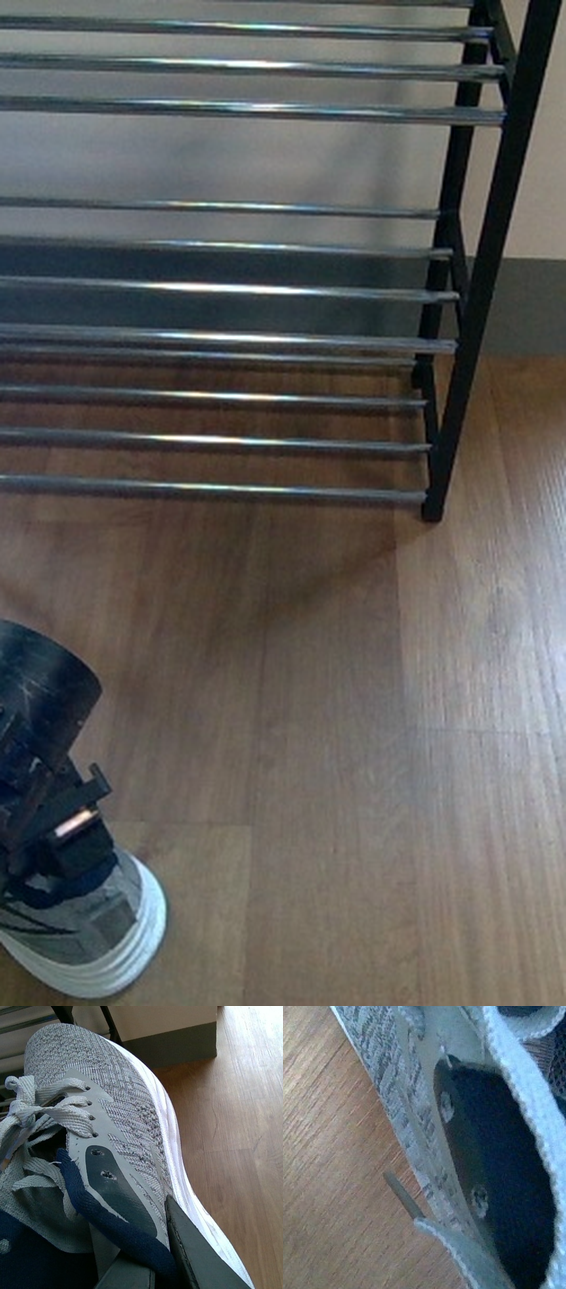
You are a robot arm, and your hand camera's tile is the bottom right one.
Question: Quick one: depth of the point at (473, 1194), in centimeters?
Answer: around 6.4 cm

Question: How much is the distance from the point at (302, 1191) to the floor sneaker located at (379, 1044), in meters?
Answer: around 0.095 m

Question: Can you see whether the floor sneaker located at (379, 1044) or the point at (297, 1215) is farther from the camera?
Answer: the point at (297, 1215)

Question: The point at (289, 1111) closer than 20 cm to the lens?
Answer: yes

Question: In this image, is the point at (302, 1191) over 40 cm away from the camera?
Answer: no

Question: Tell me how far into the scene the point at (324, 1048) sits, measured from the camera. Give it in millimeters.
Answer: around 162 mm

